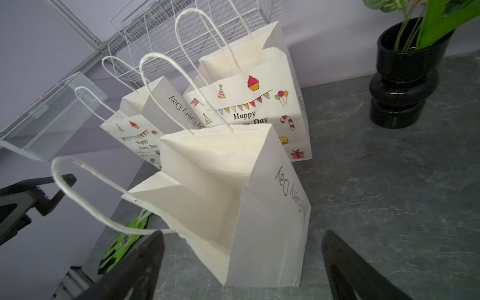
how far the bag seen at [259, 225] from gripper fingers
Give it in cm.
It measures 8.2 cm.

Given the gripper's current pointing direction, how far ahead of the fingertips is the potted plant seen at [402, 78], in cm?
Estimated 25.8 cm.

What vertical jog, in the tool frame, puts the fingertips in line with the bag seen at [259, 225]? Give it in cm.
Move 5.7 cm down.

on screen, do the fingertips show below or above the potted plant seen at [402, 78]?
The fingertips appear below the potted plant seen at [402, 78] in the picture.

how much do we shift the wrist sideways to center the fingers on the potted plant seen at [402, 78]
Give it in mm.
Looks like 285 mm to the right.

